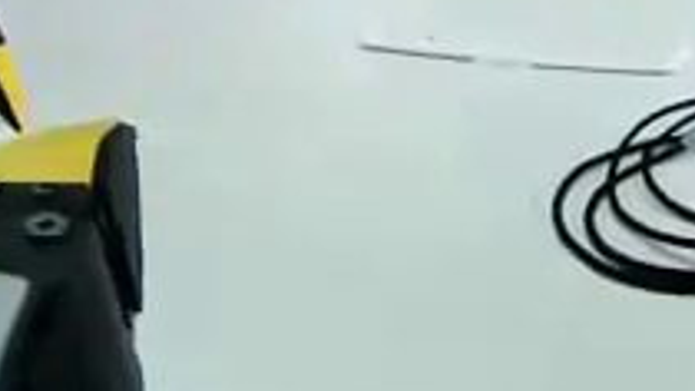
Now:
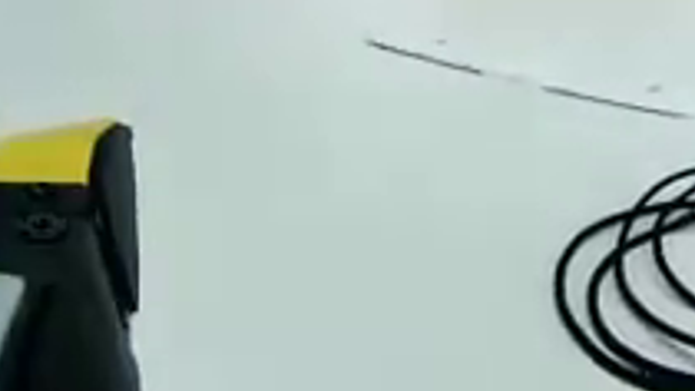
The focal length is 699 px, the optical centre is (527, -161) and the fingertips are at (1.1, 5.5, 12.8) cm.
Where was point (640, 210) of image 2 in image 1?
[627, 148]
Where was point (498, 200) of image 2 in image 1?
[490, 161]
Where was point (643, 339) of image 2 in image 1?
[640, 248]
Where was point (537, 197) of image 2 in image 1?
[530, 149]
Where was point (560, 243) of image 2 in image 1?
[554, 182]
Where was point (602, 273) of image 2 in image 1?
[597, 200]
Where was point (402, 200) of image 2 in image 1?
[403, 165]
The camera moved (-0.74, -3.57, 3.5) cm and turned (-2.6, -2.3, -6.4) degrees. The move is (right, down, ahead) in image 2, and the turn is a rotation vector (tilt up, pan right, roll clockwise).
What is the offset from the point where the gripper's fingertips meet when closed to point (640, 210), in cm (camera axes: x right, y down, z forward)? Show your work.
Same point in image 1: (627, 148)
Lens distortion: too large to triangulate
Depth by eye ≈ 31.8 cm
Right of the camera ≈ 5.8 cm
Down from the camera ≈ 19.0 cm
Offset = (right, down, depth) − fingertips = (5.8, 19.0, 31.8) − (1.1, 5.5, 12.8) = (4.7, 13.5, 19.0) cm
Between the fingers? no
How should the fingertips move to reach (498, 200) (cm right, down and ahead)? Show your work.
Same point in image 1: (490, 161)
Lens distortion: too large to triangulate
Depth by eye ≈ 34.0 cm
Right of the camera ≈ -1.6 cm
Down from the camera ≈ 19.4 cm
Offset = (right, down, depth) − fingertips = (-1.6, 19.4, 34.0) − (1.1, 5.5, 12.8) = (-2.7, 13.9, 21.2) cm
Between the fingers? no
